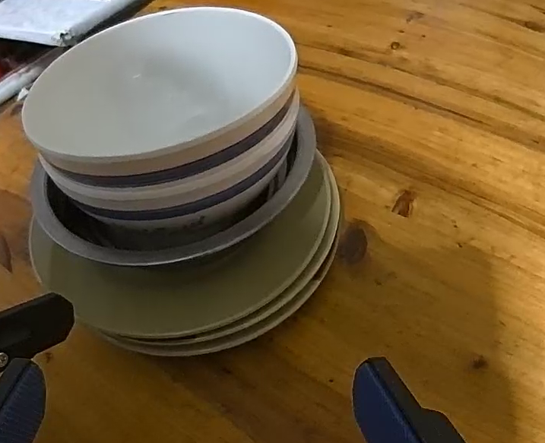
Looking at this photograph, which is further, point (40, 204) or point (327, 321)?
point (327, 321)

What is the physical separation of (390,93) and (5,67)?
38.29 inches

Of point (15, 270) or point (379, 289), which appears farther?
point (15, 270)

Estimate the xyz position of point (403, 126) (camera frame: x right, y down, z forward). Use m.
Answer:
(0.085, -0.060, 0.287)

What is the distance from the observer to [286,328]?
0.207 meters

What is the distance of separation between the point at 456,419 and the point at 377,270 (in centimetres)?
8.1

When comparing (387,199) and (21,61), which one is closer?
(387,199)

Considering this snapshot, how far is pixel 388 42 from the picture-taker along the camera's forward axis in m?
0.355

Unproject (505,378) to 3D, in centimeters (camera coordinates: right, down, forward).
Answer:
(10.5, 6.7, 18.0)

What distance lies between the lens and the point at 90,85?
19.4 cm

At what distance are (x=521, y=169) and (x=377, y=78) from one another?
0.402 feet

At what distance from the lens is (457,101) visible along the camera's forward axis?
0.299m

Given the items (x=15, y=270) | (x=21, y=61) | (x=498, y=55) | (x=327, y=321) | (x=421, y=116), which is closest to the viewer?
(x=327, y=321)

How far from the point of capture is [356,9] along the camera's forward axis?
0.399 meters

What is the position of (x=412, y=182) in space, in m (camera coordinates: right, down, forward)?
(0.079, -0.022, 0.256)

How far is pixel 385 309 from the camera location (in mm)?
209

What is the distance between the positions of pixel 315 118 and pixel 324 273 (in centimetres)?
12.9

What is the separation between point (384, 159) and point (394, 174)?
0.013 meters

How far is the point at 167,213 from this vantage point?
15.9 cm

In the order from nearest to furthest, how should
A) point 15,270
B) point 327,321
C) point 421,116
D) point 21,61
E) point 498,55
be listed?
point 327,321, point 15,270, point 421,116, point 498,55, point 21,61

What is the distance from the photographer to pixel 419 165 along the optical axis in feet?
0.865

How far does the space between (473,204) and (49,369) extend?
0.784ft

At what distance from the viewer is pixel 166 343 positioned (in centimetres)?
18.2
